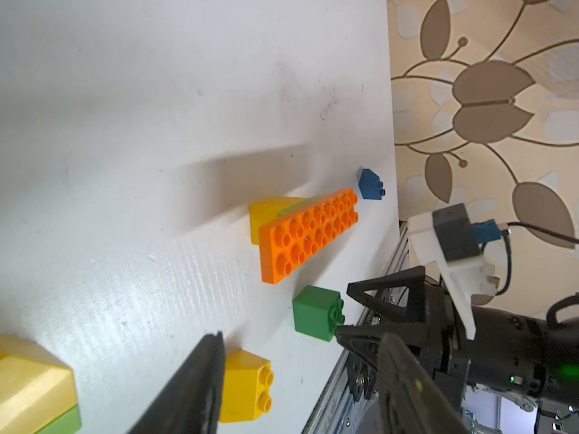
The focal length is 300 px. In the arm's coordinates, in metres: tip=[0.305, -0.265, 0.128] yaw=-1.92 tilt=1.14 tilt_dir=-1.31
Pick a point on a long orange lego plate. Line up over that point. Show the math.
Long orange lego plate: at (292, 237)
Going straight down, the gripper lands at: (107, 298)
Gap right in the picture ~ 0.076 m
Gap up in the picture ~ 0.025 m
Picture right, in the arm's axes = (cos(yaw), sin(yaw)) = (cos(-1.92), sin(-1.92)) = (-0.342, -0.940)
Picture up, in the arm's axes = (-sin(yaw), cos(yaw)) = (0.940, -0.342)
Move = gap right * picture right + gap up * picture up = 0.076 * (-0.342, -0.940) + 0.025 * (0.940, -0.342) = (-0.002, -0.080) m
Target = tip + move = (0.305, -0.265) + (-0.002, -0.080) = (0.303, -0.345) m
Distance to move = sqrt((-0.002)**2 + (-0.080)**2) = 0.080 m
Already lined up (within 0.02 m)? 0.080 >= 0.02, so no
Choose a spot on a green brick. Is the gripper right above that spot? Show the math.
Green brick: at (316, 305)
Going straight down, the gripper lands at: (107, 298)
Gap right in the picture ~ 0.178 m
Gap up in the picture ~ -0.046 m
Picture right, in the arm's axes = (cos(yaw), sin(yaw)) = (cos(-1.92), sin(-1.92)) = (-0.342, -0.940)
Picture up, in the arm's axes = (-sin(yaw), cos(yaw)) = (0.940, -0.342)
Move = gap right * picture right + gap up * picture up = 0.178 * (-0.342, -0.940) + (-0.046) * (0.940, -0.342) = (-0.104, -0.152) m
Target = tip + move = (0.305, -0.265) + (-0.104, -0.152) = (0.201, -0.417) m
Distance to move = sqrt((-0.104)**2 + (-0.152)**2) = 0.184 m
Lined up (within 0.02 m)? 0.184 >= 0.02, so no
